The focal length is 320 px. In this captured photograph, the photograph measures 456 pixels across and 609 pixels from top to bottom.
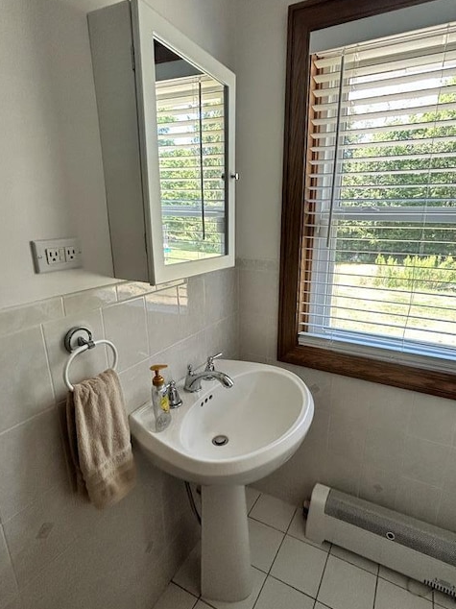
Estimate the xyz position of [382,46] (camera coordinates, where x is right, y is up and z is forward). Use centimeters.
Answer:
(53, 87, 105)

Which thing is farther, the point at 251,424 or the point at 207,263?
the point at 251,424

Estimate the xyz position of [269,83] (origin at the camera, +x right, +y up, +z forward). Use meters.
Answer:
(0.17, 0.86, 1.25)

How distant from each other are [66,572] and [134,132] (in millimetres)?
1165

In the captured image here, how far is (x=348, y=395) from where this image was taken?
4.43 ft

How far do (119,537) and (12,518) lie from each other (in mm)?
420

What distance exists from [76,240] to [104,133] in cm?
27

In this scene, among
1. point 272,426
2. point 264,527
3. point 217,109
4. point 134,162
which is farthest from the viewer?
point 264,527

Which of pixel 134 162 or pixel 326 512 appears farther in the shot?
pixel 326 512

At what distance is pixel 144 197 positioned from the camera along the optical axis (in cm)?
80

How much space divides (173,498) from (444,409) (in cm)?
112

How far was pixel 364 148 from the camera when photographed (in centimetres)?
114

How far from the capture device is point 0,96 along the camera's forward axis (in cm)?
65

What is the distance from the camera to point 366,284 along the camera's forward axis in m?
1.25

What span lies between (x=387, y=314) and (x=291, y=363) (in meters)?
0.47

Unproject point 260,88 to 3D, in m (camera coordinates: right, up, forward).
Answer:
(0.14, 0.85, 1.27)

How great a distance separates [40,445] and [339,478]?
1283 mm

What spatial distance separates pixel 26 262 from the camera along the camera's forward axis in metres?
0.73

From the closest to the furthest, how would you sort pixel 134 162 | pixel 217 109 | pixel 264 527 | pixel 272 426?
pixel 134 162 → pixel 217 109 → pixel 272 426 → pixel 264 527

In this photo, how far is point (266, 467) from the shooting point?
875 mm

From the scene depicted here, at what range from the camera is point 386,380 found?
124 cm

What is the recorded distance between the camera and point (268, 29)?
1.22 meters

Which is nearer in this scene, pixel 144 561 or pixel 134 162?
pixel 134 162
